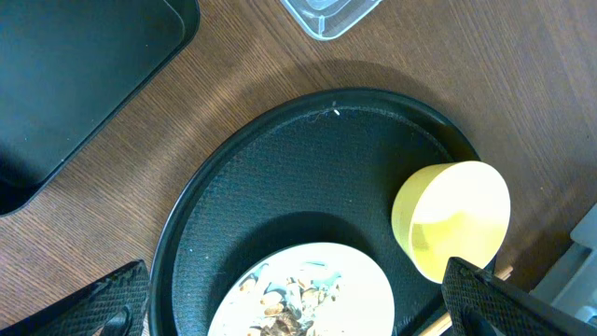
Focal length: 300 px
<question>Say how far the tool tip is from the shallow black tray near <86, 49>. [meters]</question>
<answer>~0.218 metres</answer>
<question>How far ahead along the tool axis is the yellow bowl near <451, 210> from the TCP in meters?</question>
<answer>~0.202 metres</answer>
<question>Which way should I jog the tool to line it up with the yellow bowl, left or right?</question>
<answer>Right</answer>
